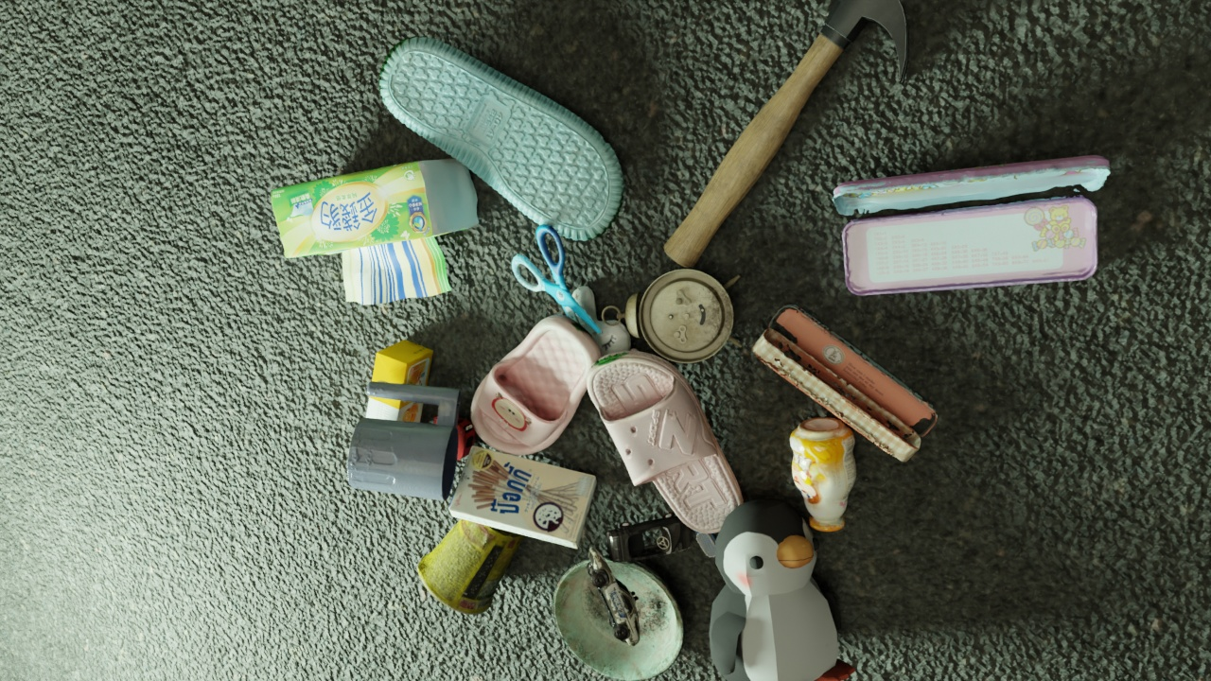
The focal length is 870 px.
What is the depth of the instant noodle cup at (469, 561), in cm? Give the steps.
Endpoints: (487, 527), (449, 607)
Actual span ≈ 10.4 cm
Apparent span = √((487 − 449)² + (607 − 527)²) = 89 px
Distance from the camera = focal length × actual span ÷ apparent span = 870 × 10.4 ÷ 89 = 101.7 cm
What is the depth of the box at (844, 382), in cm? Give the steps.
Endpoints: (767, 326), (921, 441)
Actual span ≈ 18.5 cm
Apparent span = √((921 − 767)² + (441 − 326)²) = 192 px
Distance from the camera = focal length × actual span ÷ apparent span = 870 × 18.5 ÷ 192 = 83.8 cm
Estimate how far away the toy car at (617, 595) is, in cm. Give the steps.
Endpoints: (593, 546), (635, 645)
Actual span ≈ 11.6 cm
Apparent span = √((635 − 593)² + (645 − 546)²) = 108 px
Distance from the camera = focal length × actual span ÷ apparent span = 870 × 11.6 ÷ 108 = 93.4 cm
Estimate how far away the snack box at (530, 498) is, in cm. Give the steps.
Endpoints: (459, 480), (587, 513)
Actual span ≈ 14.8 cm
Apparent span = √((587 − 459)² + (513 − 480)²) = 132 px
Distance from the camera = focal length × actual span ÷ apparent span = 870 × 14.8 ÷ 132 = 97.5 cm
